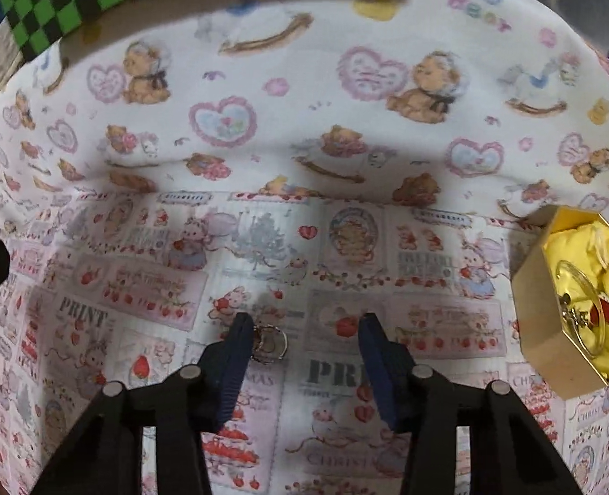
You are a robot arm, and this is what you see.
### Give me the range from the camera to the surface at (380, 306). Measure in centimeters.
Approximately 13.5 cm

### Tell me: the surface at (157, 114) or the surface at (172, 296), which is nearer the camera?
The surface at (157, 114)

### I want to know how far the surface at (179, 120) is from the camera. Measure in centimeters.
Approximately 12.2 cm

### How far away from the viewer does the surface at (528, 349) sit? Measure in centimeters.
Approximately 10.9 cm

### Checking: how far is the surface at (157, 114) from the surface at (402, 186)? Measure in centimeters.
Approximately 14.4 cm

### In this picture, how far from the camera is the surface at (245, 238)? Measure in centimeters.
Approximately 15.9 cm

